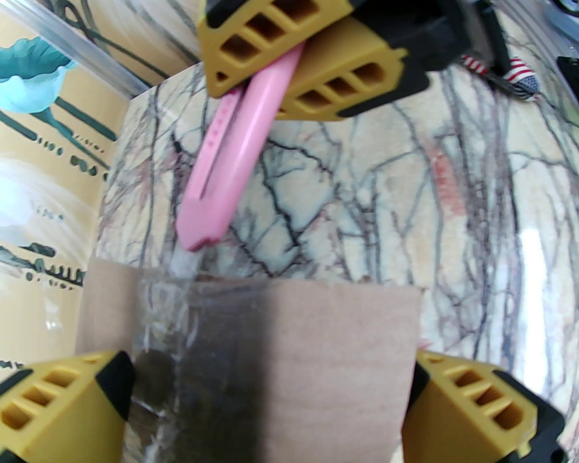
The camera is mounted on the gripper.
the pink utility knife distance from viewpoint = 8.4 cm
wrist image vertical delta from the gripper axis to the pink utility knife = 5.8 cm up
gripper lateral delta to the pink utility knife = 0.5 cm to the left
